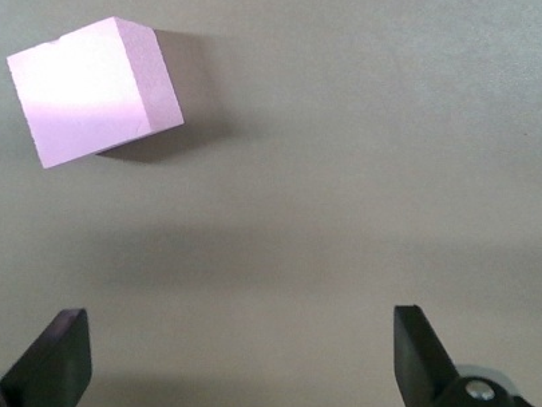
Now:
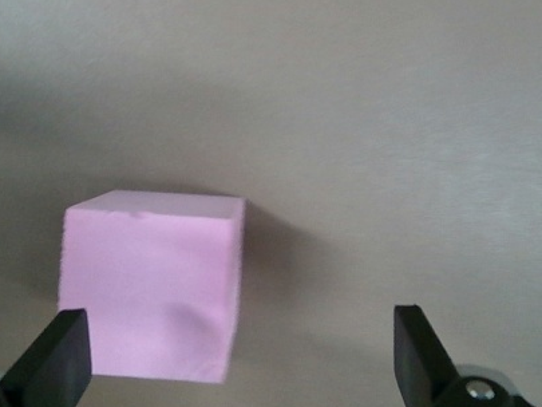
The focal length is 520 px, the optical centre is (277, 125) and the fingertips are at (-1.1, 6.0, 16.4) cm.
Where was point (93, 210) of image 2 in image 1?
[24, 51]
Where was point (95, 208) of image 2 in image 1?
[26, 49]
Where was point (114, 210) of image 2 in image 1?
[38, 44]
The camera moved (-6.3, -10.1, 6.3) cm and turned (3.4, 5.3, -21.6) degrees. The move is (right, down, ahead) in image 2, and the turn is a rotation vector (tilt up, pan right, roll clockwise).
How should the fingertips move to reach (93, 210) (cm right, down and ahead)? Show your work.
In image 1: (24, 51)
Lens distortion: small
Without the rotation = (24, 51) rotated by (-3.4, -5.3, 21.6) degrees = (8, -21)
Parallax in y = -21 - 210 = -231 px
Pixels from centre = -21 - 125 = -146 px
Depth = (focal length × move down - pixels from centre × move ahead) / parallax = (520 × (-10.1) - (-146) × 6.3) / (-231) = (-5252 - (-919.8)) / (-231) = -4332.2 / (-231) = 18.8 cm
Right of the camera = (x - centre x) × depth / focal length = (93 - 277) × 18.8 / 520 = -6.7 cm
Down from the camera = (y - centre y) × depth / focal length = (210 - 125) × 18.8 / 520 = 3.1 cm
Offset = (right, down, depth) - fingertips = (-6.7, 3.1, 18.8) - (-1.1, 6.0, 16.4) = (-5.6, -2.9, 2.4) cm
Would the fingertips close on that exact spot? no
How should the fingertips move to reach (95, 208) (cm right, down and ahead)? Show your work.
In image 1: (26, 49)
Lens distortion: small
Without the rotation = (26, 49) rotated by (-3.4, -5.3, 21.6) degrees = (11, -22)
Parallax in y = -22 - 208 = -230 px
Pixels from centre = -22 - 125 = -147 px
Depth = (focal length × move down - pixels from centre × move ahead) / parallax = (520 × (-10.1) - (-147) × 6.3) / (-230) = (-5252 - (-926.1)) / (-230) = -4325.9 / (-230) = 18.8 cm
Right of the camera = (x - centre x) × depth / focal length = (95 - 277) × 18.8 / 520 = -6.6 cm
Down from the camera = (y - centre y) × depth / focal length = (208 - 125) × 18.8 / 520 = 3.0 cm
Offset = (right, down, depth) - fingertips = (-6.6, 3.0, 18.8) - (-1.1, 6.0, 16.4) = (-5.5, -3.0, 2.4) cm
Would the fingertips close on that exact spot? no
